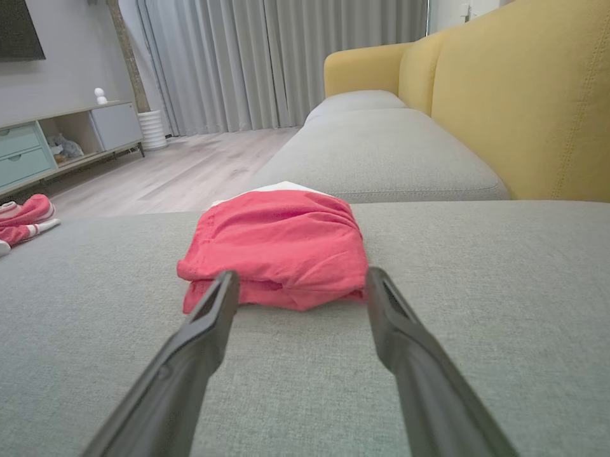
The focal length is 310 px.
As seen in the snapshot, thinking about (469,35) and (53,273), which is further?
(469,35)

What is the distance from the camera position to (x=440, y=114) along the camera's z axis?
1.29 metres

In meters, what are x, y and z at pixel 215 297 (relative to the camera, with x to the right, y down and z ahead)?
(-0.028, 0.022, 0.096)

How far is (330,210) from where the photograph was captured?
0.30 metres

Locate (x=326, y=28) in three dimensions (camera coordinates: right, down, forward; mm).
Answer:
(211, -2010, 3282)

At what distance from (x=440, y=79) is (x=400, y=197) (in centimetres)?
100.1

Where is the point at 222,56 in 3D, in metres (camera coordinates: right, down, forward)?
(-0.897, -1.871, 3.510)

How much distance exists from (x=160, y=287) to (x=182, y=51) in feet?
13.17

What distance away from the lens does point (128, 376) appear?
0.21 metres

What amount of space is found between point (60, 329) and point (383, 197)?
532mm

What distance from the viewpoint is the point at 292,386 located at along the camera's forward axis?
0.621ft

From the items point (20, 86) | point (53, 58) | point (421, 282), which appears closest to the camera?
point (421, 282)

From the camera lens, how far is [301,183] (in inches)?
26.08

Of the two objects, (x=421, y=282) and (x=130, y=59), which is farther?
(x=130, y=59)

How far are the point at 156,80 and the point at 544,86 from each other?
4084 mm

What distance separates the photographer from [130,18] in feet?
10.92

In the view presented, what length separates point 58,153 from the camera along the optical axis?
7.477 ft

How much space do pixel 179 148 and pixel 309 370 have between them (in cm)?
336.8

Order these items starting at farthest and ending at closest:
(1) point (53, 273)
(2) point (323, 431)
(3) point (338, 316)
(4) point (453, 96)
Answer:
(4) point (453, 96) > (1) point (53, 273) > (3) point (338, 316) > (2) point (323, 431)

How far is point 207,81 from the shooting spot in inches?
143.33

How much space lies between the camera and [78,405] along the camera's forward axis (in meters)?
0.19

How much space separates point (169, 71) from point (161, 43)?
282 mm

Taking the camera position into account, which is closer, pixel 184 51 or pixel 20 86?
pixel 20 86
